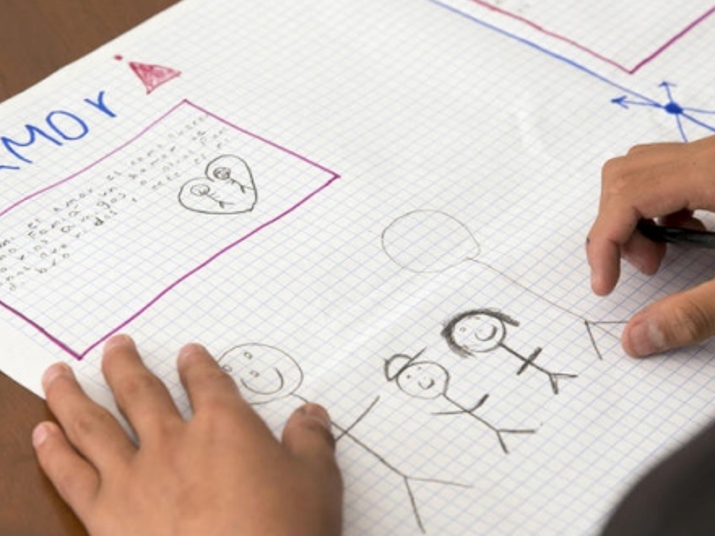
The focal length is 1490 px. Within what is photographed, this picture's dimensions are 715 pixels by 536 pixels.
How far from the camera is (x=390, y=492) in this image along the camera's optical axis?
0.66m

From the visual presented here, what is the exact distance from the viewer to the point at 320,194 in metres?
0.81

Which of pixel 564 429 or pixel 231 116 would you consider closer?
pixel 564 429

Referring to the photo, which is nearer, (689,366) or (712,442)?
(712,442)

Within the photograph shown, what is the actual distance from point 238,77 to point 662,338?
309 mm

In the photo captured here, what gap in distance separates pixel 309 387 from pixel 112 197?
0.17 m

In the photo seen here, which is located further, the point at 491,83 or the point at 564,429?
the point at 491,83

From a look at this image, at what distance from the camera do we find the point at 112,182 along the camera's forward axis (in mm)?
809

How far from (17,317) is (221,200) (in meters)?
0.14

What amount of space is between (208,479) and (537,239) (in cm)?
25

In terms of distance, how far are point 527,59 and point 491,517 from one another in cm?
36

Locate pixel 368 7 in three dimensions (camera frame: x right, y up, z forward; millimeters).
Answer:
(7, 167, 956)

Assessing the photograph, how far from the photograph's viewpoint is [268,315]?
0.74m

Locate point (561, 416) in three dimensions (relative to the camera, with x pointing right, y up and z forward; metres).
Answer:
(0.09, -0.07, 0.70)

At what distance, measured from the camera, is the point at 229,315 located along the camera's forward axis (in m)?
0.74

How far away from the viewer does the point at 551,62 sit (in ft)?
3.03

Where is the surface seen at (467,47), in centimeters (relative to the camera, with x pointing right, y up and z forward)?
(7, 14, 93)

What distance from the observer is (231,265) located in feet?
2.51

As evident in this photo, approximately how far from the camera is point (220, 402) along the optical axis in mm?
671

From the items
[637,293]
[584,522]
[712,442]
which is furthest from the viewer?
[637,293]

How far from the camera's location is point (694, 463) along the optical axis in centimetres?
45

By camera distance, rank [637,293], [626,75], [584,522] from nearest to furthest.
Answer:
[584,522], [637,293], [626,75]

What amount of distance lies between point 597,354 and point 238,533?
0.21 metres
